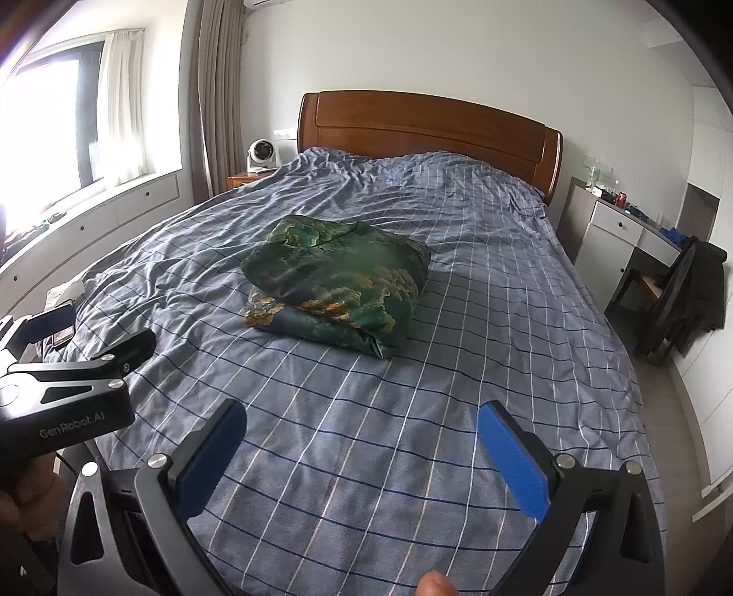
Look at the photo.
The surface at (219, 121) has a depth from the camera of 170 cm.
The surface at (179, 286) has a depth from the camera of 53 cm.
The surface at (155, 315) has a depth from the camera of 45 cm.
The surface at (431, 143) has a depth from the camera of 155 cm.
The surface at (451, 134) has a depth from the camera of 148 cm.
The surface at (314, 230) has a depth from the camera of 50 cm.
